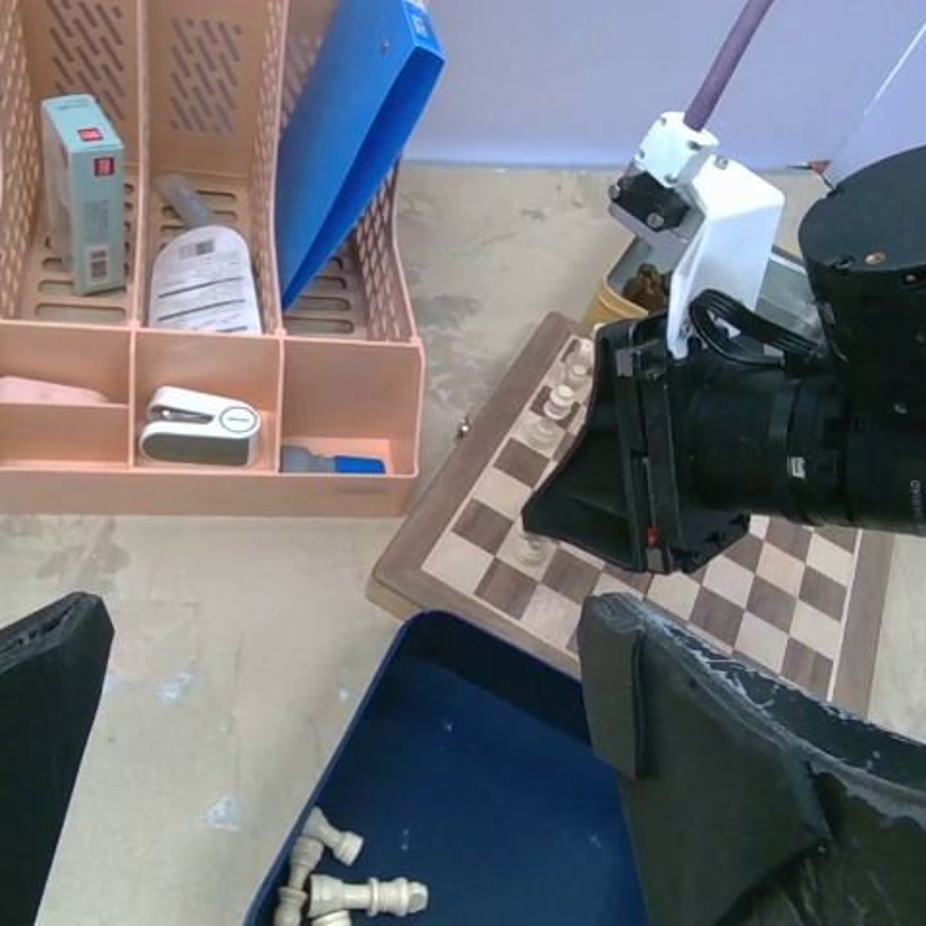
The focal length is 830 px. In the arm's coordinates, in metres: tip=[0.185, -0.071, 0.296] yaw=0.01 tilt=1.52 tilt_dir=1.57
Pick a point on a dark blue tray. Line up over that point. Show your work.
Dark blue tray: pixel (467, 782)
Spot straight below the gripper: below the picture
Error right in the picture ~ 0.106 m
Error up in the picture ~ 0.072 m
Picture right, in the arm's axes = (cos(yaw), sin(yaw)) = (cos(0.01), sin(0.01)) = (1.000, 0.010)
Picture up, in the arm's axes = (-sin(yaw), cos(yaw)) = (-0.010, 1.000)
Move = error right * picture right + error up * picture up = 0.106 * (1.000, 0.010) + 0.072 * (-0.010, 1.000) = (0.105, 0.073) m
Target = tip + move = (0.185, -0.071) + (0.105, 0.073) = (0.290, 0.002) m
Length of the move = sqrt(0.105**2 + 0.073**2) = 0.128 m
Already lined up (within 0.02 m)? 0.128 >= 0.02, so no
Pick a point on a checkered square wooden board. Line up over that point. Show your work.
Checkered square wooden board: pixel (780, 602)
Spot straight below the gripper: below the picture
Error right in the picture ~ 0.306 m
Error up in the picture ~ 0.188 m
Picture right, in the arm's axes = (cos(yaw), sin(yaw)) = (cos(0.01), sin(0.01)) = (1.000, 0.010)
Picture up, in the arm's axes = (-sin(yaw), cos(yaw)) = (-0.010, 1.000)
Move = error right * picture right + error up * picture up = 0.306 * (1.000, 0.010) + 0.188 * (-0.010, 1.000) = (0.304, 0.191) m
Target = tip + move = (0.185, -0.071) + (0.304, 0.191) = (0.489, 0.120) m
Length of the move = sqrt(0.304**2 + 0.191**2) = 0.359 m
Already lined up (within 0.02 m)? 0.359 >= 0.02, so no
